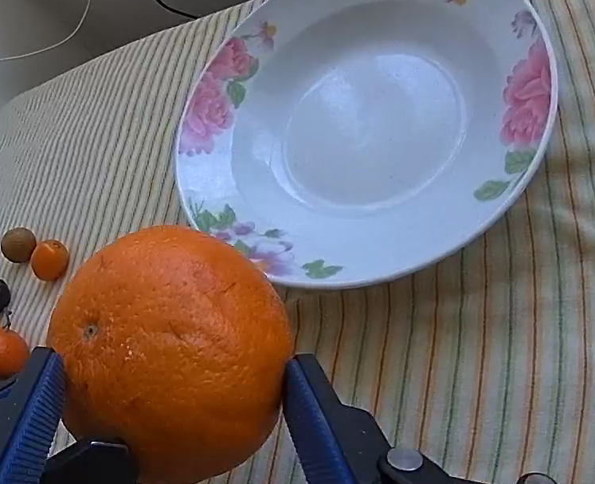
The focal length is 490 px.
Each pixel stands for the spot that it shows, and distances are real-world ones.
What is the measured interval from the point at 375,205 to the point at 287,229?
37 mm

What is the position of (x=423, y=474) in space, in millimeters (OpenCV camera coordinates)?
(24, 39, 78)

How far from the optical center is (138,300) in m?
0.11

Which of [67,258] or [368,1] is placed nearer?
[368,1]

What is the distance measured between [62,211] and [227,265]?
0.811ft

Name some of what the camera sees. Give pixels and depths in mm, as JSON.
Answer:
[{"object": "orange", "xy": [174, 352], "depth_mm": 106}]

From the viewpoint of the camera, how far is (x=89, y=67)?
397 millimetres

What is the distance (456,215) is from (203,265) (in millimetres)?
87

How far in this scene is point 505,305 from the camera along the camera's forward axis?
6.34 inches

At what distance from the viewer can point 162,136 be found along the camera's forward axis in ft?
0.97

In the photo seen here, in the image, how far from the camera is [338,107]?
0.751 ft

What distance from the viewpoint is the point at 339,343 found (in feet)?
0.61

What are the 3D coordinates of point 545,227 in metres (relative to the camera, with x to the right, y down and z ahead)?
(0.091, -0.005, 0.163)

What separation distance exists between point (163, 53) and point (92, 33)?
0.36 meters

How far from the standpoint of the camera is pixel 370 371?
173 mm

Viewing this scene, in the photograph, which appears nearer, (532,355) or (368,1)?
(532,355)

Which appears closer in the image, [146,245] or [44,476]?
[44,476]

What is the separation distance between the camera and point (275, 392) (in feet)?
0.39
